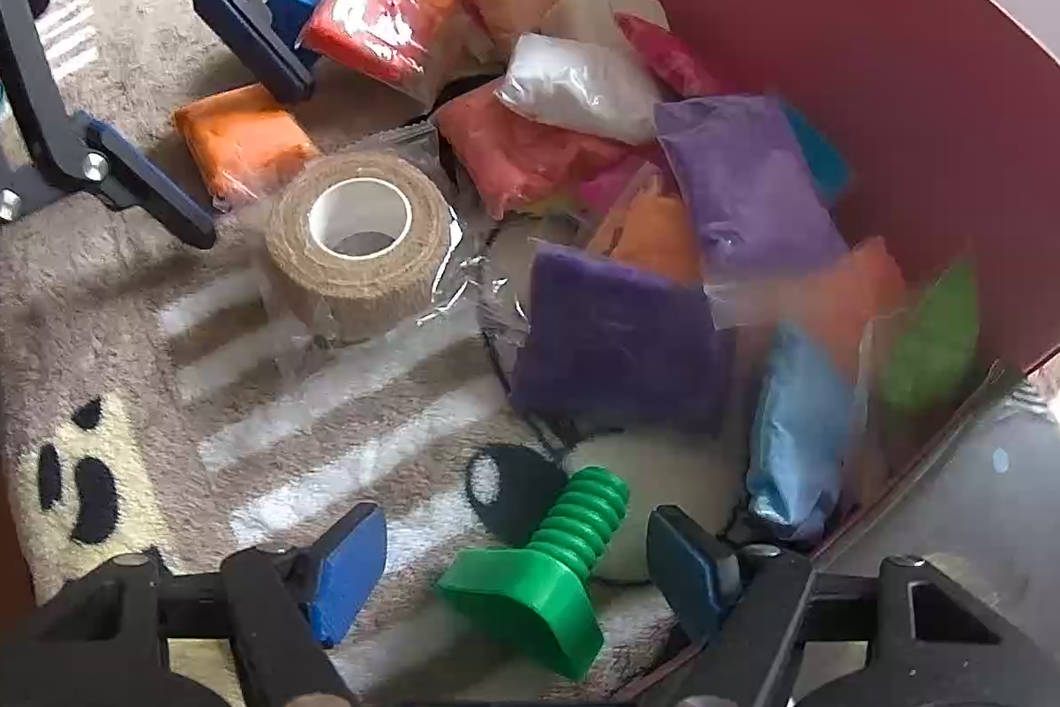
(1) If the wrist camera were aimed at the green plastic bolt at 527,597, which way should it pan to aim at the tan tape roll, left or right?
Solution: left
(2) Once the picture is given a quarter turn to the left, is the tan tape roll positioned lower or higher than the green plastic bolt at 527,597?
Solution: lower
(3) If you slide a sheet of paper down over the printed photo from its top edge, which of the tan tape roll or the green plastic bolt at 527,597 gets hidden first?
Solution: the tan tape roll
